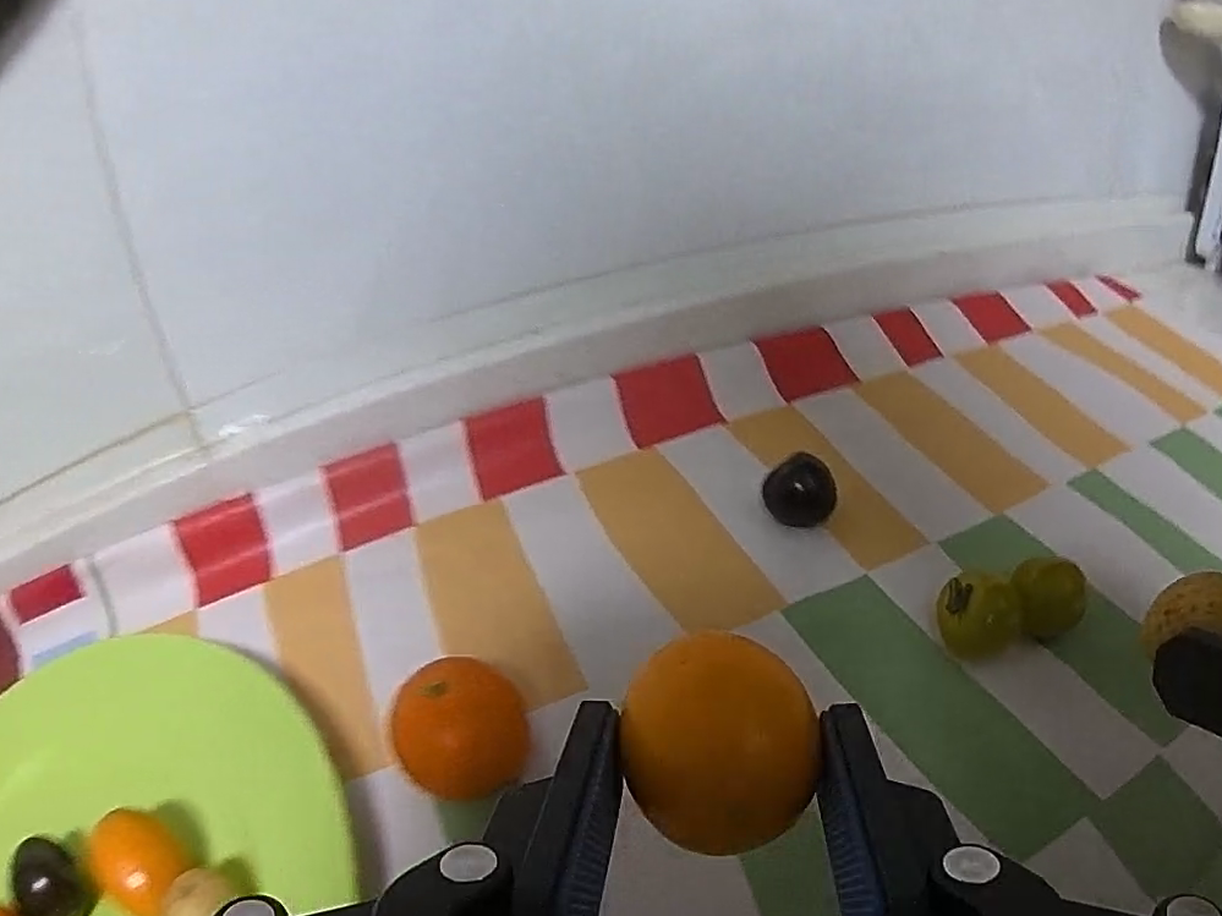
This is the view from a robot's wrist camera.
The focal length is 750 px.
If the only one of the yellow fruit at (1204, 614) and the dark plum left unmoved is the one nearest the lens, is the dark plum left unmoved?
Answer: No.
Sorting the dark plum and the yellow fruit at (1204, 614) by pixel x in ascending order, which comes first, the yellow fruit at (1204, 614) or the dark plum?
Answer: The dark plum.
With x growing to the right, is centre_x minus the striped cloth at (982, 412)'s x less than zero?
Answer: Yes.
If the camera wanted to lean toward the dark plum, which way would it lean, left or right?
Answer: Right.
